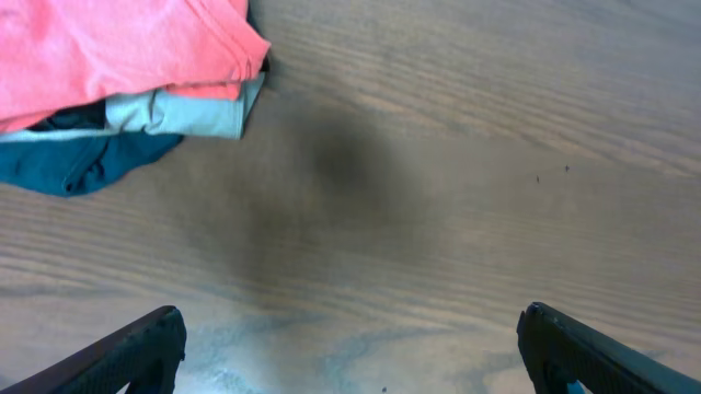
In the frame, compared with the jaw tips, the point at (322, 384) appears lower.
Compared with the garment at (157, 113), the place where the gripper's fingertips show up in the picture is lower.
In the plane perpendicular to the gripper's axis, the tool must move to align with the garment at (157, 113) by 13.9 centimetres to the left and 1.6 centimetres up.
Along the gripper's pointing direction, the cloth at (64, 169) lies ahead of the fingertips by 15.3 centimetres.
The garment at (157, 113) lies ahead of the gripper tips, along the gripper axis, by 18.1 centimetres.
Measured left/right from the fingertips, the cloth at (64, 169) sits 19.7 centimetres to the left.
